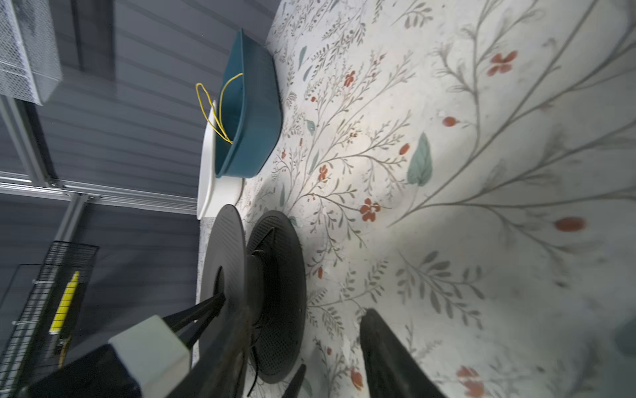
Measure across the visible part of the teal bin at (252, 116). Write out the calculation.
Real span ≈ 22.1 cm
Edge pixels: (244, 177), (257, 43)
Span in the image = √((257 - 244)² + (177 - 43)²) = 135 px
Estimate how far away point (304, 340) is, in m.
0.221
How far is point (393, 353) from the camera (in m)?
0.067
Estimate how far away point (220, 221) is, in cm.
30.4
